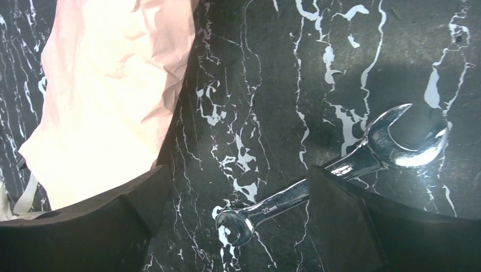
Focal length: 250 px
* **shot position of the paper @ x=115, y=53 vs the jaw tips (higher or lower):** higher
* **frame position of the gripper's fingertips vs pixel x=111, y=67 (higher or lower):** lower
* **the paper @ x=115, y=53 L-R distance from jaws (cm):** left 10.2
